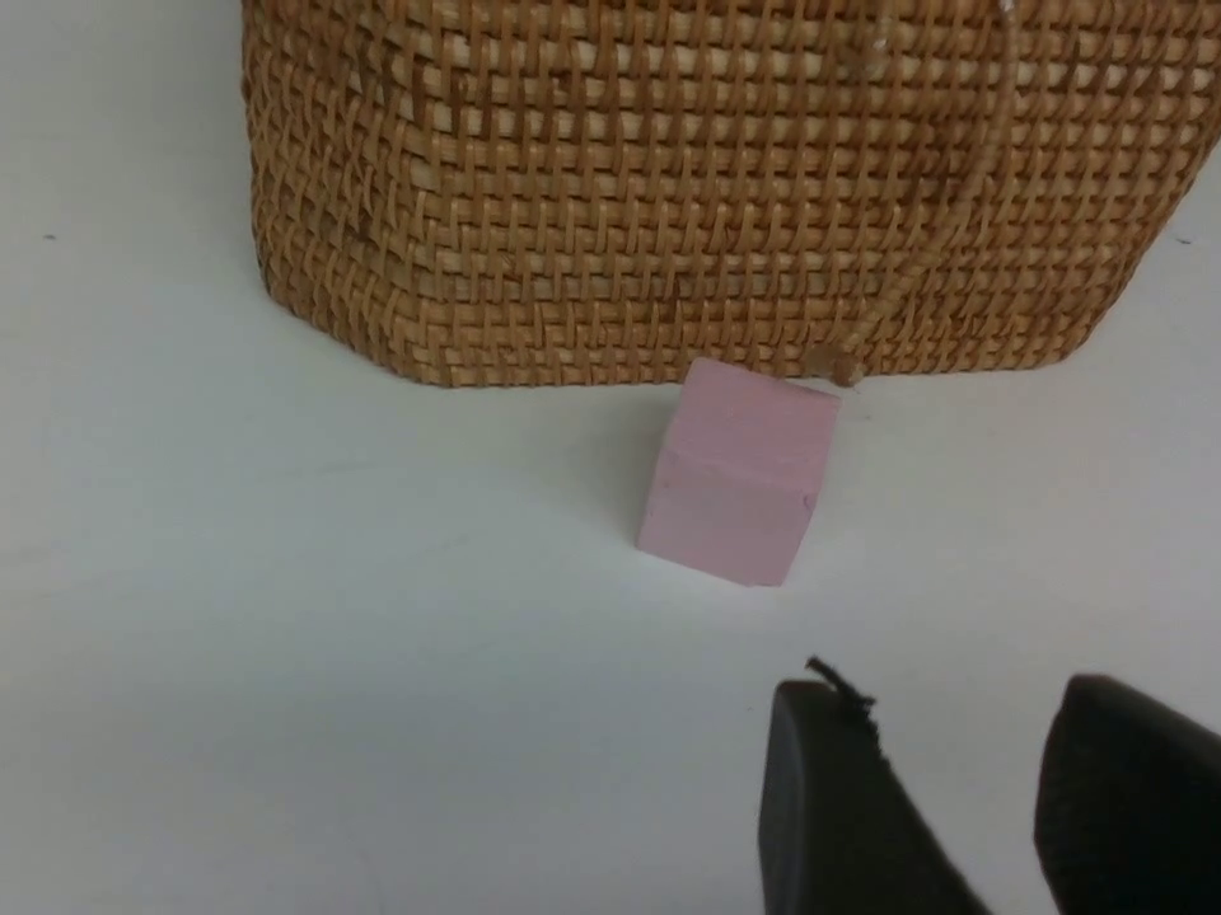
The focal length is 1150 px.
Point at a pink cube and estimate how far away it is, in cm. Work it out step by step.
Position in the image: (749, 430)
Edges: (709, 573), (768, 378)
Size in pixels = sqrt((768 - 709)**2 + (573 - 378)**2) = 204 px
Actual size ~ 4.6 cm
Distance = focal length * actual size / size in pixels = 1150 * 4.6 / 204 = 25.9 cm
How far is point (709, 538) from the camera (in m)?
0.259
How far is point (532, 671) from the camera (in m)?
0.244
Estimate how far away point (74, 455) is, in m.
0.274
